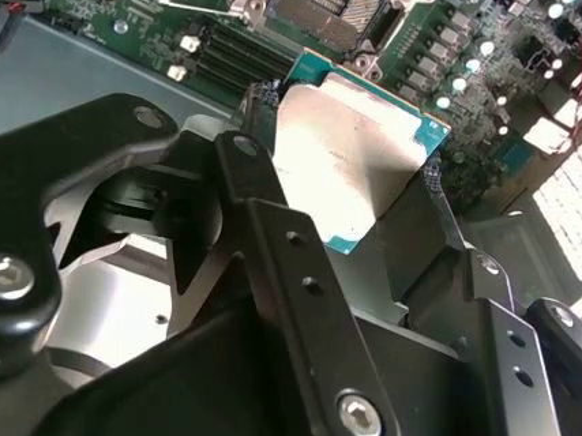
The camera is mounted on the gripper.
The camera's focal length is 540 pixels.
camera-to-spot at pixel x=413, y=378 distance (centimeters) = 8.5
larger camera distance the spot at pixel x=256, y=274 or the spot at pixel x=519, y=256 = spot at pixel x=519, y=256
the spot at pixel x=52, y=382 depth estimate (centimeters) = 6.6
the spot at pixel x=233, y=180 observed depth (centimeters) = 10.0
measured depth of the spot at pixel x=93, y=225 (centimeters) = 10.4
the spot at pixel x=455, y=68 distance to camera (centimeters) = 31.9
